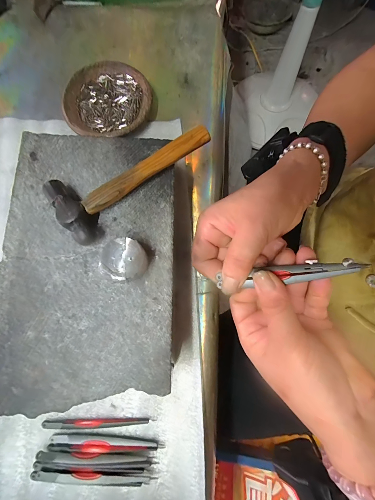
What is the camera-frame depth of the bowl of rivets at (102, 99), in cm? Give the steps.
Edge pixels: (62, 99), (152, 99)
Physical size parallel to the image plane ≈ 11.7 cm
Size in pixels = 152 - 62 = 90 px
Focal length ≈ 220 px
Depth = focal length · physical size / size in pixels = 220 · 11.7 / 90 = 28.6 cm
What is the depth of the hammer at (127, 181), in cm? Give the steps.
Edge pixels: (47, 198), (210, 138)
Physical size parallel to the image plane ≈ 15.9 cm
Size in pixels = √((210 - 47)² + (198 - 138)²) = 174 px
Depth = focal length · physical size / size in pixels = 220 · 15.9 / 174 = 20.1 cm
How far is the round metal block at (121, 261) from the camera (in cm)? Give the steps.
Edge pixels: (100, 260), (148, 260)
Physical size parallel to the image plane ≈ 4.0 cm
Size in pixels = 148 - 100 = 48 px
Depth = focal length · physical size / size in pixels = 220 · 4.0 / 48 = 18.3 cm
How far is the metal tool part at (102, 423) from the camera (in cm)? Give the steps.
Edge pixels: (41, 424), (148, 423)
Physical size parallel to the image plane ≈ 10.4 cm
Size in pixels = √((148 - 41)² + (424 - 423)²) = 107 px
Depth = focal length · physical size / size in pixels = 220 · 10.4 / 107 = 21.4 cm
